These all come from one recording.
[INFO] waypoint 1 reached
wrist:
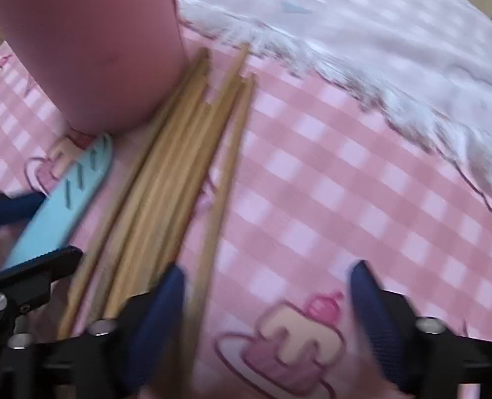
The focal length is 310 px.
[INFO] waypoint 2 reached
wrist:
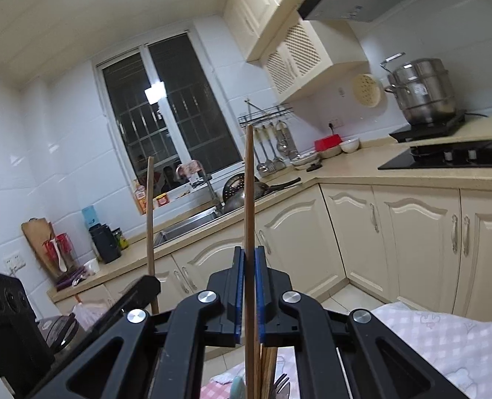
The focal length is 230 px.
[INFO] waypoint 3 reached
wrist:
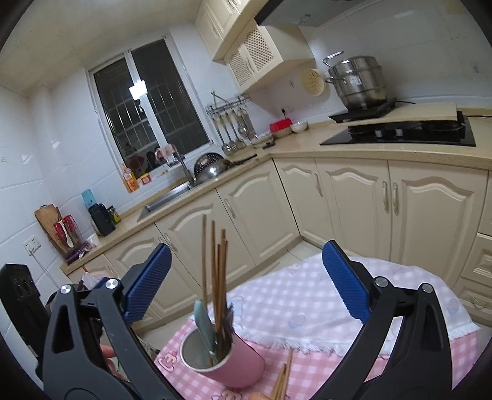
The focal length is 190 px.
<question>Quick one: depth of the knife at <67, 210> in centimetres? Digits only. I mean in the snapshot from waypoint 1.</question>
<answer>13.1</answer>
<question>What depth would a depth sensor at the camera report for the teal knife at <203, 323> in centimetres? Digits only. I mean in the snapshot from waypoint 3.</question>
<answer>14.7</answer>
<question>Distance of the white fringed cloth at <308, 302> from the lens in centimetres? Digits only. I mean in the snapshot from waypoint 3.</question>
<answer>28.7</answer>
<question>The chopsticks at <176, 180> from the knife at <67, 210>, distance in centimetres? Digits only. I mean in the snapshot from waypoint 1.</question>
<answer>5.8</answer>
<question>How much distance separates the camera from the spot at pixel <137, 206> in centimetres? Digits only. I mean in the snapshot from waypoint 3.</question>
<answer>145.3</answer>
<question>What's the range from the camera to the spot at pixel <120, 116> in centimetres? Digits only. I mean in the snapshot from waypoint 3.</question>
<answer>135.8</answer>
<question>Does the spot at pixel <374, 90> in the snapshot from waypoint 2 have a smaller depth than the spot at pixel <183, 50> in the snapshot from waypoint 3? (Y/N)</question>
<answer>Y</answer>
